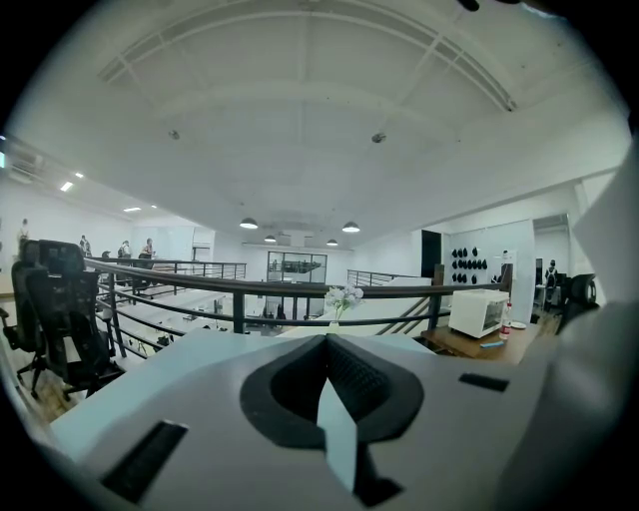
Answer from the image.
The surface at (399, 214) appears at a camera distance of 3.36 m.
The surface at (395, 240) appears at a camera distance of 4.38 m.
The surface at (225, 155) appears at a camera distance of 2.50 m.
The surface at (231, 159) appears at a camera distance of 2.64 m.
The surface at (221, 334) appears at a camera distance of 0.65 m.
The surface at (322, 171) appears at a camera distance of 3.18 m.
